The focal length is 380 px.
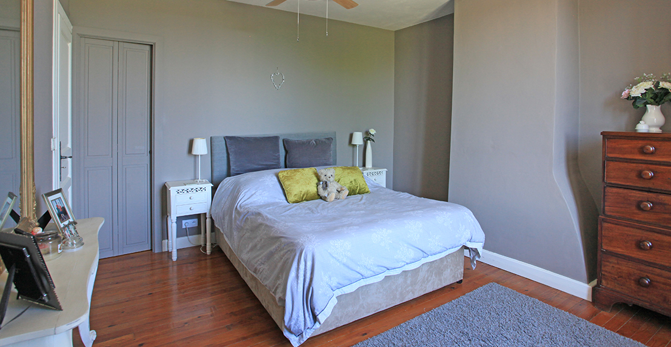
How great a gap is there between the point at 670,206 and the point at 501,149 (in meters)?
1.27

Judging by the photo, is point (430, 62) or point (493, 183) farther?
point (430, 62)

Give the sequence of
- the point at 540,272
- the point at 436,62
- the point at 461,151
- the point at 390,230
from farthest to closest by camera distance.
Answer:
the point at 436,62
the point at 461,151
the point at 540,272
the point at 390,230

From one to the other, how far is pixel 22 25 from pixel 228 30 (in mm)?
2596

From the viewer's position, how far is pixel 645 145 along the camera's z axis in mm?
2435

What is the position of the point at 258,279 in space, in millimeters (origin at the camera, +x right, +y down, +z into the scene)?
(-505, 697, 2521)

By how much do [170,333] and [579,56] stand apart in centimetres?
369

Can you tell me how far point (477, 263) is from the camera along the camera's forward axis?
364 centimetres

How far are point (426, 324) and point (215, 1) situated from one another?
3.54 m

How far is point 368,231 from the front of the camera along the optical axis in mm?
2426

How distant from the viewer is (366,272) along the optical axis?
234 cm

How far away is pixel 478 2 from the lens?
3527 mm

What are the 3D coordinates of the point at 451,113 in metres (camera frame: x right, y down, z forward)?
(1.21, -0.62, 3.95)

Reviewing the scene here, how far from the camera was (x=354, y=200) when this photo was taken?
3350 mm

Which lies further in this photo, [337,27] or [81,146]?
[337,27]

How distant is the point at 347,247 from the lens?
2275 millimetres

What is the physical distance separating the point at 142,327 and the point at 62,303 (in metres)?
1.42

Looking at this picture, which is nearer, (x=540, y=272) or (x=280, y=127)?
(x=540, y=272)

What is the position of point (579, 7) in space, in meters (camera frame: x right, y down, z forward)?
(2.00, -1.36, 3.12)

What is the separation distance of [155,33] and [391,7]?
2.37 m

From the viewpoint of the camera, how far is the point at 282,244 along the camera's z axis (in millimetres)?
2287

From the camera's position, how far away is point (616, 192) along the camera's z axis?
2.61m

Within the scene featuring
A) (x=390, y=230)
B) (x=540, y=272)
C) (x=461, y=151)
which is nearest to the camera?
(x=390, y=230)
